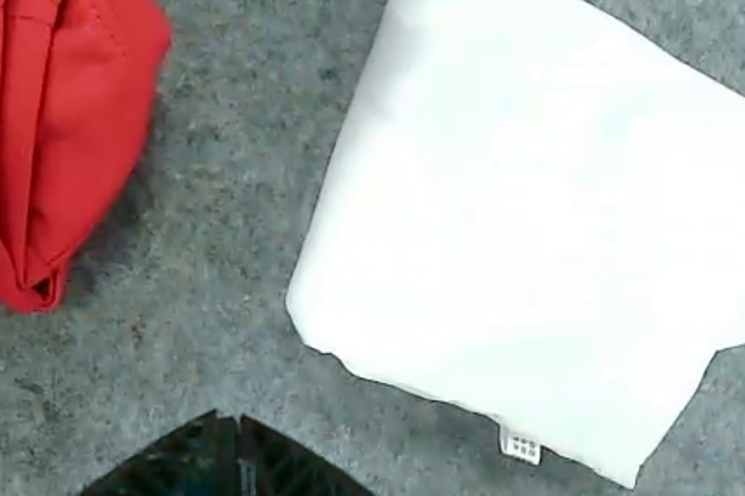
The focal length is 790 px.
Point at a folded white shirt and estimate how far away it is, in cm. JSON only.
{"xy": [549, 230], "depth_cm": 25.7}
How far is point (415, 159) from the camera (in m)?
0.242
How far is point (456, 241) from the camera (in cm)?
24.7
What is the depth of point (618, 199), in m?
0.262
